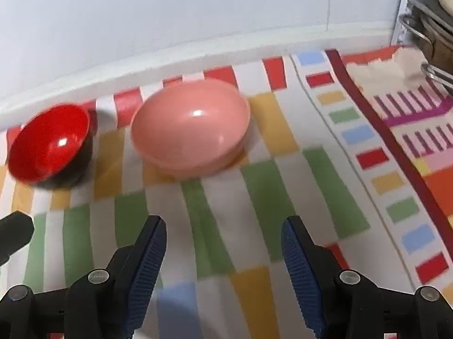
Edge to edge, the bowl at (189, 128) spans 12.6 cm.
The range from the camera to the bowl at (189, 128) is 33.5 cm.
